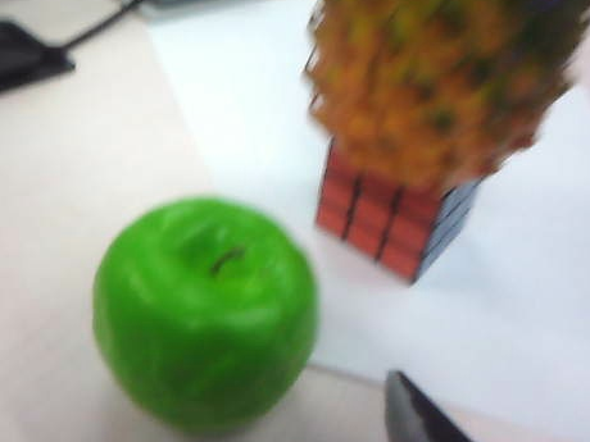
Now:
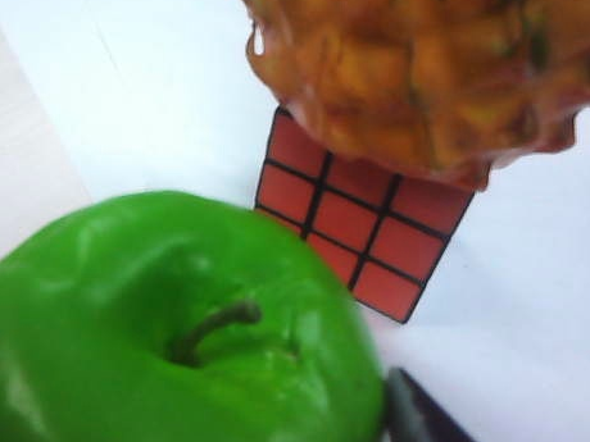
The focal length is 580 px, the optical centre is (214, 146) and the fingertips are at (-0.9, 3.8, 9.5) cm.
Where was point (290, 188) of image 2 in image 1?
[340, 190]
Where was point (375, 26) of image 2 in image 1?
[366, 103]
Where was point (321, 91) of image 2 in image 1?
[345, 135]
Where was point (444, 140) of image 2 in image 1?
[409, 165]
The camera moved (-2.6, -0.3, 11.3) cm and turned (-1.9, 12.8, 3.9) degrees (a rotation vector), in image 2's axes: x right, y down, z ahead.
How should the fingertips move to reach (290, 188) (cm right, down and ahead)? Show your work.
Match in image 1: (340, 190)
Lens distortion: small
Corrected for the turn = (340, 190) rotated by (1.9, -12.8, -3.9) degrees = (210, 166)
Disparity in x = 210 - 290 = -80 px
Pixels from centre = 210 - 214 = -4 px
Depth = (focal length · move right - pixels from centre · move ahead) / disparity = (580 · (-2.6) - (-4) · 11.3) / (-80) = (-1508 - (-45.2)) / (-80) = -1462.8 / (-80) = 18.3 cm
Right of the camera = (x - centre x) · depth / focal length = (290 - 214) · 18.3 / 580 = 2.4 cm
Down from the camera = (y - centre y) · depth / focal length = (188 - 146) · 18.3 / 580 = 1.3 cm
From the fingertips = (right, down, depth) - fingertips = (2.4, 1.3, 18.3) - (-0.9, 3.8, 9.5) = (3.3, -2.5, 8.8) cm
Would the fingertips close on that exact spot? no
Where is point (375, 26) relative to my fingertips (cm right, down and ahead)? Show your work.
Match in image 1: (366, 103)
Lens distortion: small
Corrected for the turn = (366, 103) rotated by (1.9, -12.8, -3.9) degrees = (230, 80)
Disparity in x = 230 - 375 = -145 px
Pixels from centre = 230 - 214 = 16 px
Depth = (focal length · move right - pixels from centre · move ahead) / disparity = (580 · (-2.6) - 16 · 11.3) / (-145) = (-1508 - 180.8) / (-145) = -1688.8 / (-145) = 11.6 cm
Right of the camera = (x - centre x) · depth / focal length = (375 - 214) · 11.6 / 580 = 3.2 cm
Down from the camera = (y - centre y) · depth / focal length = (26 - 146) · 11.6 / 580 = -2.4 cm
From the fingertips = (right, down, depth) - fingertips = (3.2, -2.4, 11.6) - (-0.9, 3.8, 9.5) = (4.1, -6.2, 2.1) cm
Would the fingertips close on that exact spot? no
